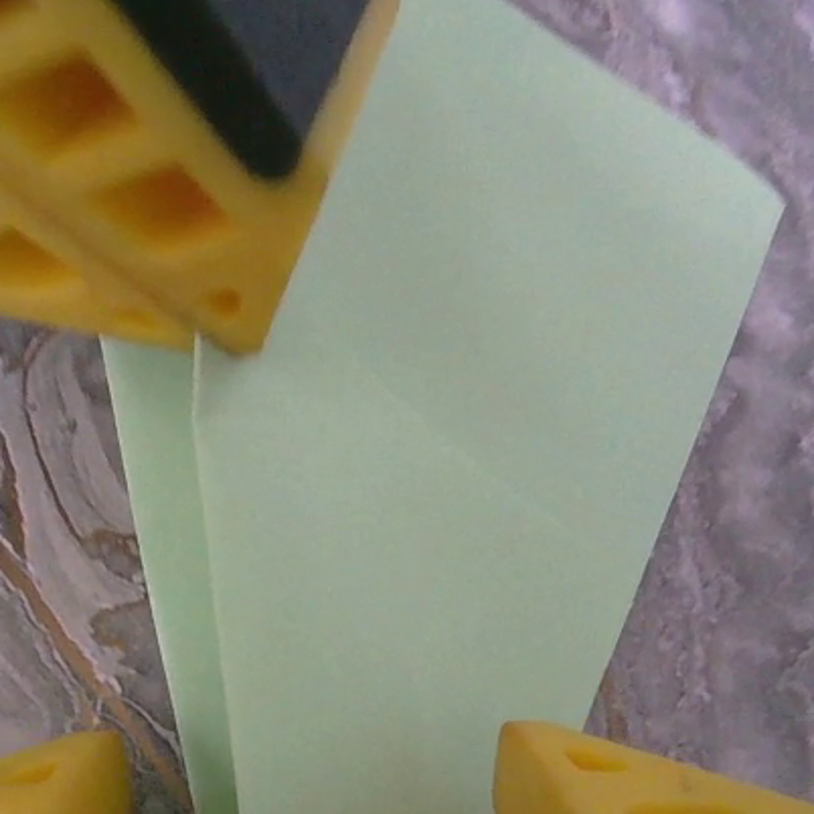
(1) How far in the gripper's pointing direction does the strip seen at (468, 547) lie beyond the fingertips?
Solution: 3.5 centimeters.
(2) pointing line of jaws within 4 centimeters of the strip seen at (468, 547)
Reply YES or NO.
Solution: YES.
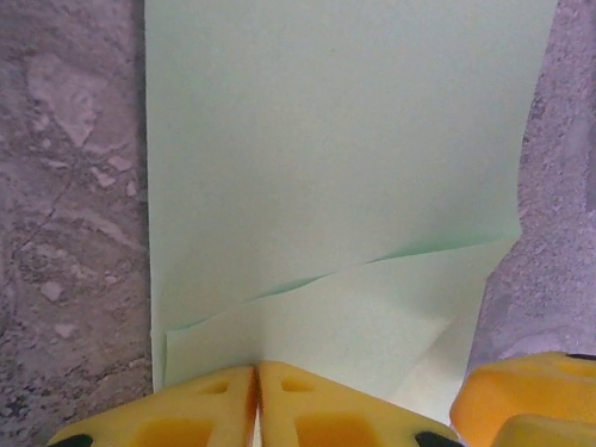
(3) How far in the gripper's pointing direction does the paper seen at (334, 104) lie beyond the fingertips?
Solution: 1.1 centimeters.
(4) pointing line of jaws within 2.4 centimeters of the paper seen at (334, 104)
Reply YES or NO.
Solution: NO.
